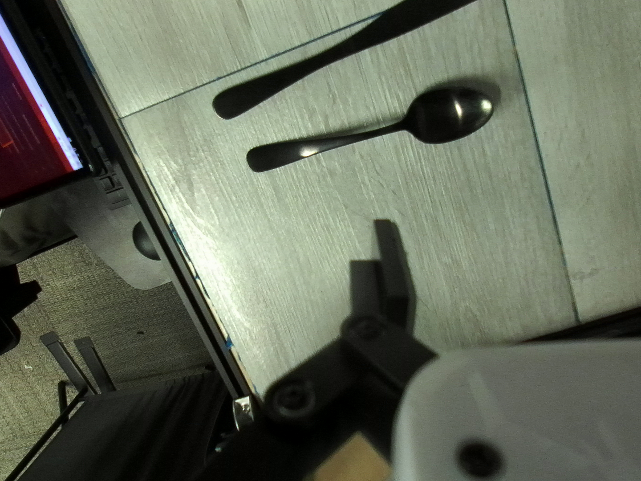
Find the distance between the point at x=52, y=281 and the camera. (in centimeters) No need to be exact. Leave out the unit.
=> 151
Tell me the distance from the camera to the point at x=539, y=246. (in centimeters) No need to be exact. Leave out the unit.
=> 41
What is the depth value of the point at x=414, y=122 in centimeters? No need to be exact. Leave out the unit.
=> 37
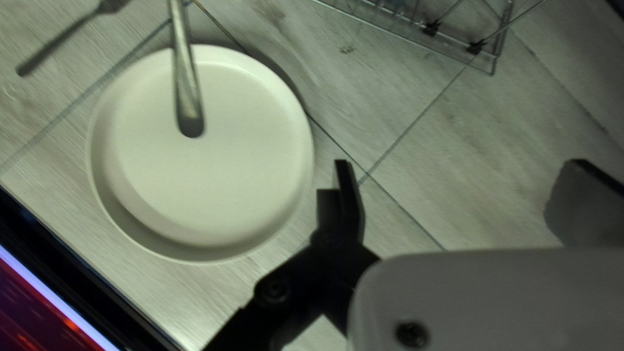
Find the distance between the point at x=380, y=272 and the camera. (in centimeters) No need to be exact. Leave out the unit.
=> 8
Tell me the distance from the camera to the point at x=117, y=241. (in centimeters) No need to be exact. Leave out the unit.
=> 41
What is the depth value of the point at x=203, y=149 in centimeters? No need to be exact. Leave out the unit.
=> 43
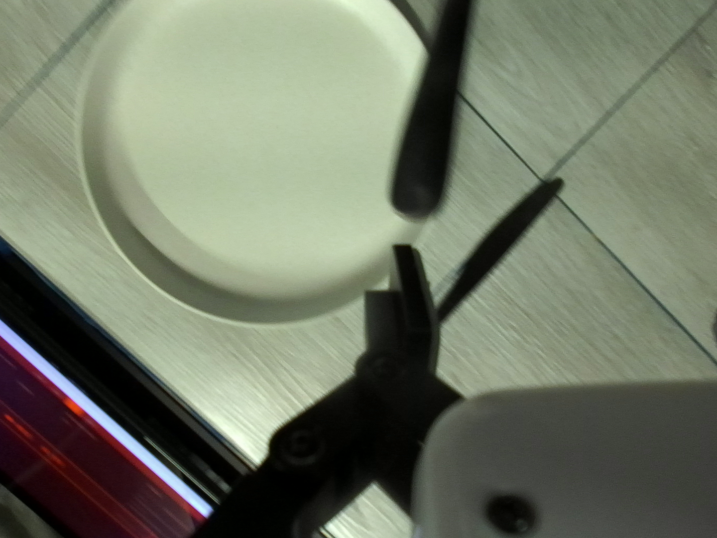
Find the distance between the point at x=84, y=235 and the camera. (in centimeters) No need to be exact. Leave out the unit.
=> 39
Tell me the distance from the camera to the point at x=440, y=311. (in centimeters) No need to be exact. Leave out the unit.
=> 41
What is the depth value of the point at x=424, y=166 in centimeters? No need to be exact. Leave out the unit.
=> 17
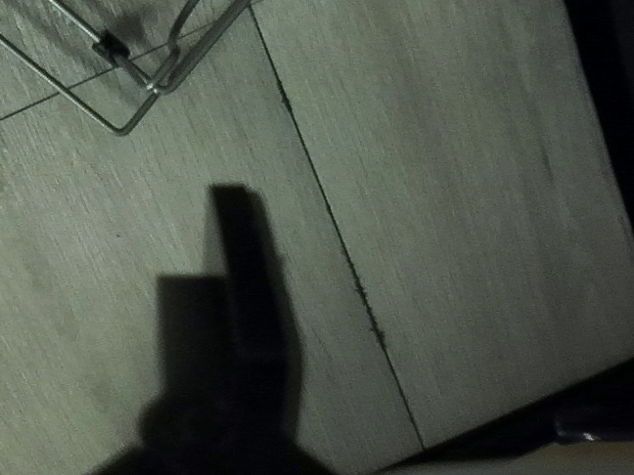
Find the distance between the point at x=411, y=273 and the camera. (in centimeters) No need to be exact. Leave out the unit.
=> 65
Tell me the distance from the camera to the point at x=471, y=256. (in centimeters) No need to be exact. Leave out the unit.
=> 66
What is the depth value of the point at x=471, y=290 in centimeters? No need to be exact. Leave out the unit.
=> 67
